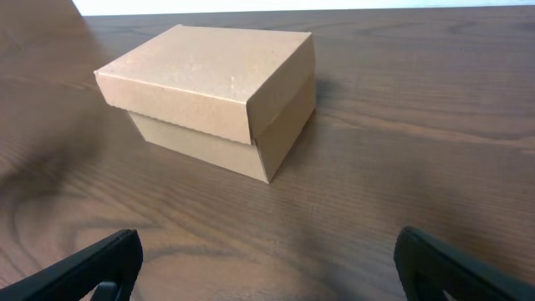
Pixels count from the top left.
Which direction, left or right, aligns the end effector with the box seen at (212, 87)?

Left, judging by the image.

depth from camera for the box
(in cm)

Estimated at 22.8 centimeters.

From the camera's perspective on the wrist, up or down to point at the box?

Up.

